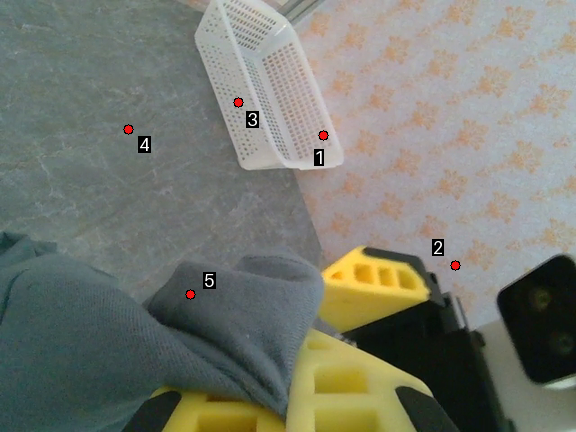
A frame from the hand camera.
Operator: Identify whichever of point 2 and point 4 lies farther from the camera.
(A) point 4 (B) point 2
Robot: (B) point 2
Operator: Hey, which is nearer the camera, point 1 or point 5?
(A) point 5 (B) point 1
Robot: (A) point 5
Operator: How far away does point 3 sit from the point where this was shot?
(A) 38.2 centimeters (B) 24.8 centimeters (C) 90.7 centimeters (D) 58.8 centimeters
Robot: (D) 58.8 centimeters
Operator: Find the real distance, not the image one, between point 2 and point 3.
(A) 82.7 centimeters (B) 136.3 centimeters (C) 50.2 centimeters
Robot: (C) 50.2 centimeters
